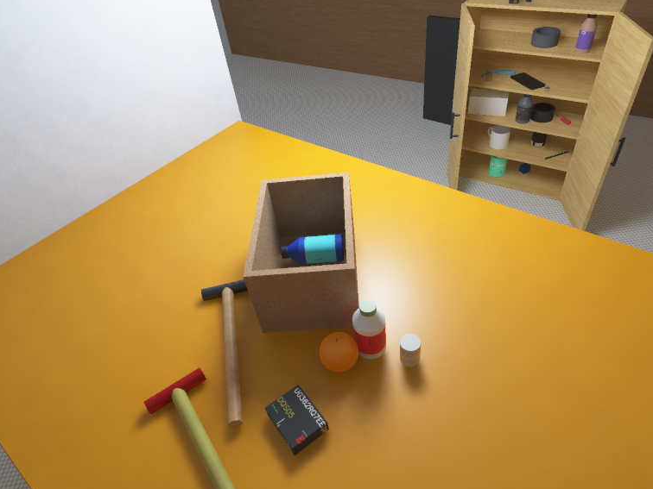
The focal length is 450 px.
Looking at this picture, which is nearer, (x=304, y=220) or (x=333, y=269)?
(x=333, y=269)

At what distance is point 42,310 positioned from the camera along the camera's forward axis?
1029mm

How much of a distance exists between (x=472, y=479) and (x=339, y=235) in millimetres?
539

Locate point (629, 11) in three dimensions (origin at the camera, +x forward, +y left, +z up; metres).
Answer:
(2.267, -1.551, 1.196)

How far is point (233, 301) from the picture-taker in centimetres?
96.6

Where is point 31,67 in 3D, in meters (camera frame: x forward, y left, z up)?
(1.061, 0.701, 0.421)

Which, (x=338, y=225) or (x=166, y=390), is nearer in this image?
(x=166, y=390)

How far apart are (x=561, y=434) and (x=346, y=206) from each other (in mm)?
544

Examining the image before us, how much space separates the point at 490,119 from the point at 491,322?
144.6 cm

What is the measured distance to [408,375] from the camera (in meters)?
0.808

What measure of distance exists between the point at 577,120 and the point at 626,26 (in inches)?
20.78

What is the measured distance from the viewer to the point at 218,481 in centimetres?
68.7

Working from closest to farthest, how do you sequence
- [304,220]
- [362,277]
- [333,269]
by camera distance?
1. [333,269]
2. [362,277]
3. [304,220]

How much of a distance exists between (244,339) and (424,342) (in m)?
0.358

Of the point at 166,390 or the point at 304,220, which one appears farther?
the point at 304,220

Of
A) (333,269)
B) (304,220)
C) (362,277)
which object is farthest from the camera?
(304,220)

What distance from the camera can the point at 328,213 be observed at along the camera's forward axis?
106.6cm

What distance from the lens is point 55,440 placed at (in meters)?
0.794

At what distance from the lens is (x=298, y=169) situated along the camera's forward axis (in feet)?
4.403

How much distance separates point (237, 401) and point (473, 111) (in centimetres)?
179.5

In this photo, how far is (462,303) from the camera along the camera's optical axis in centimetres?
91.3

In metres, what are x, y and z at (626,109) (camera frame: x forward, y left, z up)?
(1.483, -1.005, 0.454)

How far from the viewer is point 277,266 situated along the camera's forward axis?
1047mm
